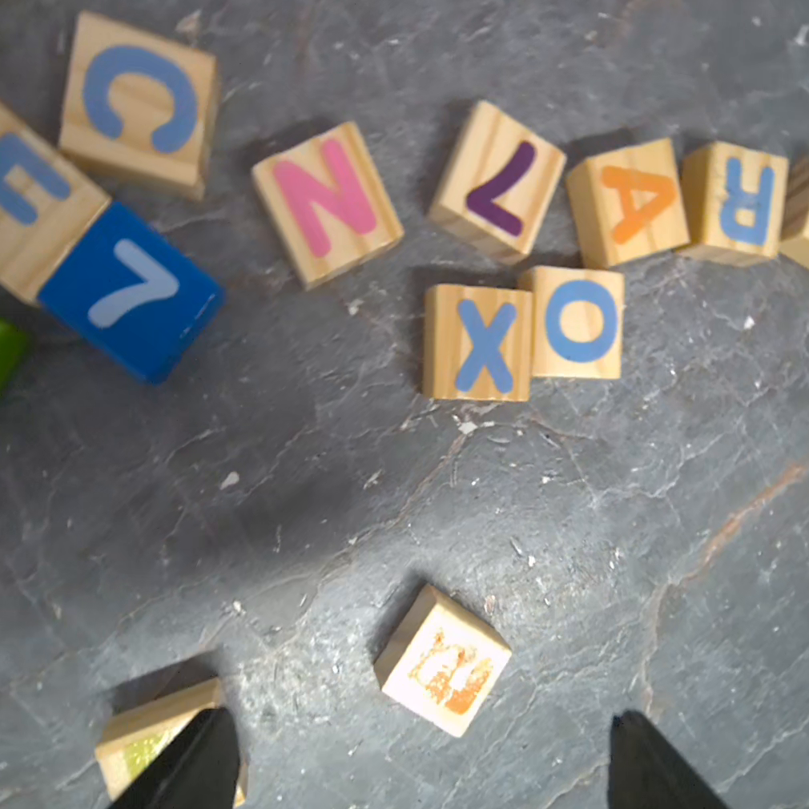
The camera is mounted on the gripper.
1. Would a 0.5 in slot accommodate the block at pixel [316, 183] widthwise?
no
